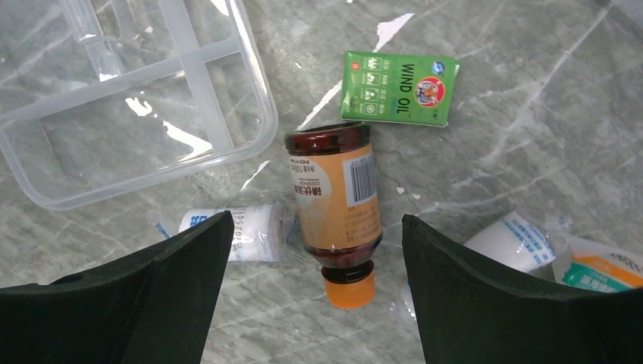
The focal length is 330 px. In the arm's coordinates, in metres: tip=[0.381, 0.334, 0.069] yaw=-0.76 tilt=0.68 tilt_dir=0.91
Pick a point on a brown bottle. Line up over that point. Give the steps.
Brown bottle: pixel (334, 200)
Spot straight below the gripper: (317, 214)
Offset right in the picture ≈ 0.009 m
Offset up in the picture ≈ 0.007 m
Picture right, in the arm's axes = (cos(yaw), sin(yaw)) = (cos(-0.76), sin(-0.76)) = (0.725, -0.689)
Picture up, in the arm's axes = (-sin(yaw), cos(yaw)) = (0.689, 0.725)
Move = offset right × picture right + offset up × picture up = 0.009 × (0.725, -0.689) + 0.007 × (0.689, 0.725) = (0.011, -0.001) m
Goal = tip + move = (0.381, 0.334) + (0.011, -0.001) = (0.392, 0.333) m
Distance to move = √(0.011² + (-0.001)²) = 0.011 m
Lined up before moving (within 0.02 m)? 0.011 < 0.02, so yes
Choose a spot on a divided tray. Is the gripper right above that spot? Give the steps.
Divided tray: pixel (137, 99)
Spot straight below the gripper: (317, 214)
Offset right in the picture ≈ -0.113 m
Offset up in the picture ≈ 0.057 m
Picture right, in the arm's axes = (cos(yaw), sin(yaw)) = (cos(-0.76), sin(-0.76)) = (0.725, -0.689)
Picture up, in the arm's axes = (-sin(yaw), cos(yaw)) = (0.689, 0.725)
Move = offset right × picture right + offset up × picture up = -0.113 × (0.725, -0.689) + 0.057 × (0.689, 0.725) = (-0.043, 0.119) m
Goal = tip + move = (0.381, 0.334) + (-0.043, 0.119) = (0.338, 0.453) m
Distance to move = √((-0.043)² + 0.119²) = 0.127 m
Lined up (within 0.02 m)? 0.127 ≥ 0.02, so no
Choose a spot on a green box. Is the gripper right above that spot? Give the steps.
Green box: pixel (398, 86)
Spot straight below the gripper: (317, 214)
Offset right in the picture ≈ 0.040 m
Offset up in the picture ≈ 0.061 m
Picture right, in the arm's axes = (cos(yaw), sin(yaw)) = (cos(-0.76), sin(-0.76)) = (0.725, -0.689)
Picture up, in the arm's axes = (-sin(yaw), cos(yaw)) = (0.689, 0.725)
Move = offset right × picture right + offset up × picture up = 0.040 × (0.725, -0.689) + 0.061 × (0.689, 0.725) = (0.071, 0.017) m
Goal = tip + move = (0.381, 0.334) + (0.071, 0.017) = (0.452, 0.351) m
Distance to move = √(0.071² + 0.017²) = 0.073 m
Lined up (within 0.02 m)? 0.073 ≥ 0.02, so no
